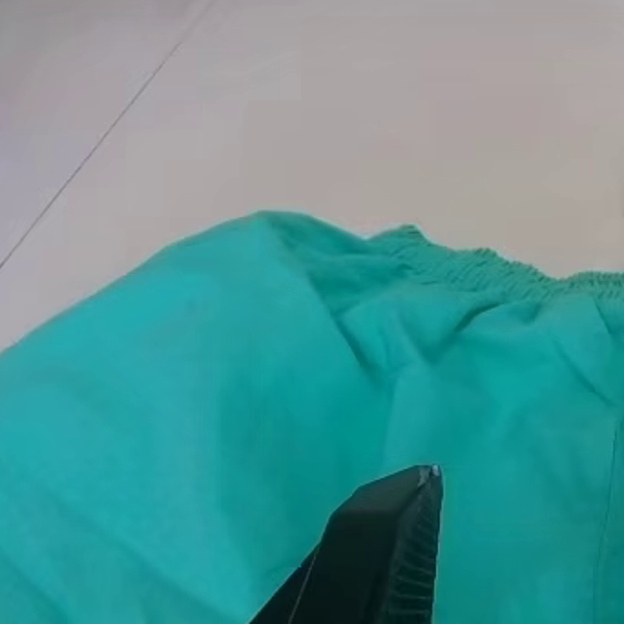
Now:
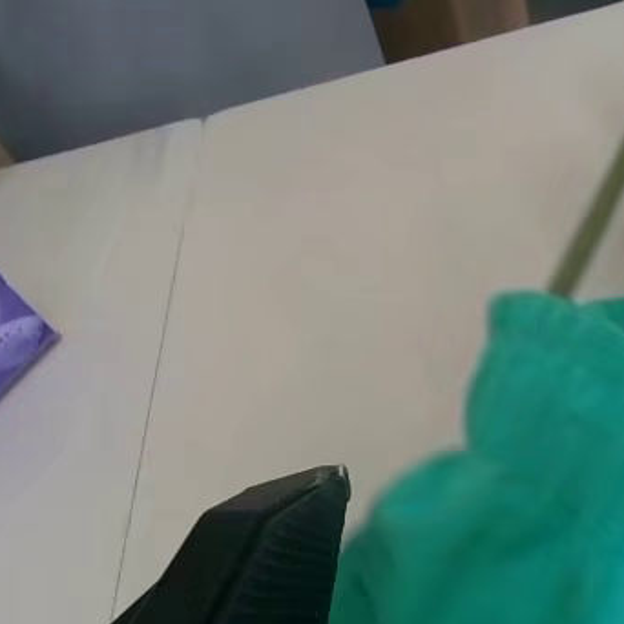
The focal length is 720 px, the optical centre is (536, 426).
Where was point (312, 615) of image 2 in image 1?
on the gripper
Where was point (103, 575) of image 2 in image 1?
out of view
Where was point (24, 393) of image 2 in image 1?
out of view
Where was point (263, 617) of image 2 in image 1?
on the gripper
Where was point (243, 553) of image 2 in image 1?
on the gripper
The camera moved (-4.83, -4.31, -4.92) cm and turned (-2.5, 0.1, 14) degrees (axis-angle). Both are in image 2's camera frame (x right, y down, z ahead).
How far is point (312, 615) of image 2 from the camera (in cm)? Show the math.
In image 1: it moves with the camera, so can't triangulate
Depth ≈ 8.3 cm
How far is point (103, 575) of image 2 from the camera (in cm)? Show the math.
In image 1: out of view, so can't triangulate
Depth ≈ 30.1 cm
